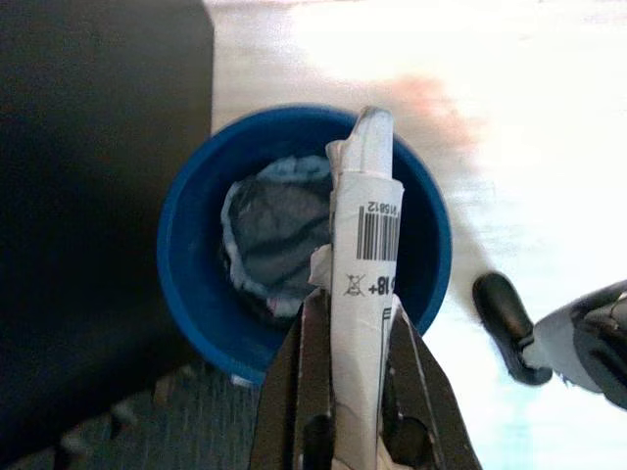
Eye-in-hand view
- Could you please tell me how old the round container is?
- I can't tell its age from the photo.
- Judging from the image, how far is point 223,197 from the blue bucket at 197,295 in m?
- About 0.129 m, straight-line.
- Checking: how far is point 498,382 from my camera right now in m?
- 0.610 m from the camera.
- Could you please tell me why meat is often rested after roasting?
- Resting lets the juices settle back into the meat, so it stays moister when sliced.
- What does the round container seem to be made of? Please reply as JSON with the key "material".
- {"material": "plastic"}
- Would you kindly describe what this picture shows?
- A gripper holds a crumpled white wrapper with a barcode above a round blue bin that has a dark liner inside, with a dark surface on the left and part of a chair-like base with a caster on the right.
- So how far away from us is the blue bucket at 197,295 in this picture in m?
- The depth is 0.422 m.
